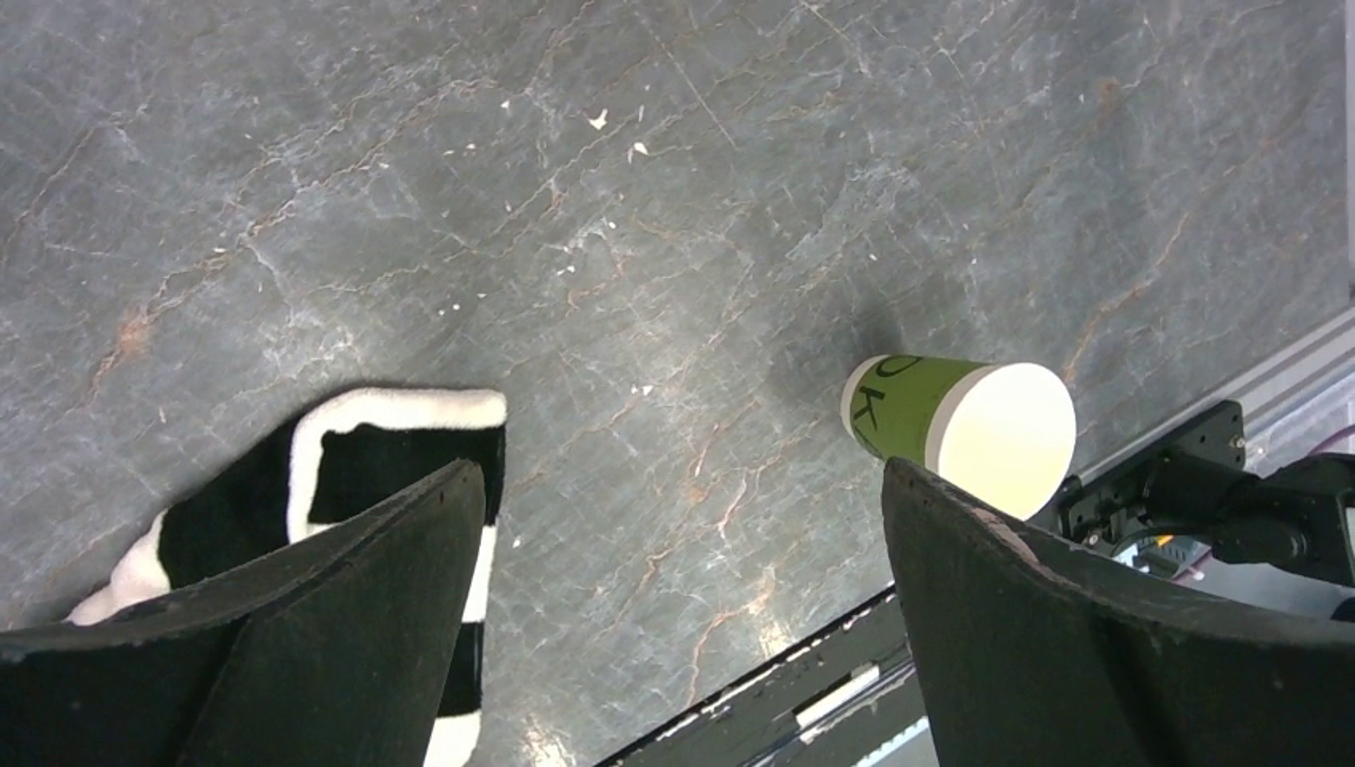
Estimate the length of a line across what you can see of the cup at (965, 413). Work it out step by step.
Physical size ≈ 12.5 cm
Endpoints: (858, 367), (1069, 459)
Apparent size = √((1069 − 858)² + (459 − 367)²) = 230 px
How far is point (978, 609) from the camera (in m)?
0.098
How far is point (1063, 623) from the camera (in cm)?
7.6
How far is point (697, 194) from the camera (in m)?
0.376
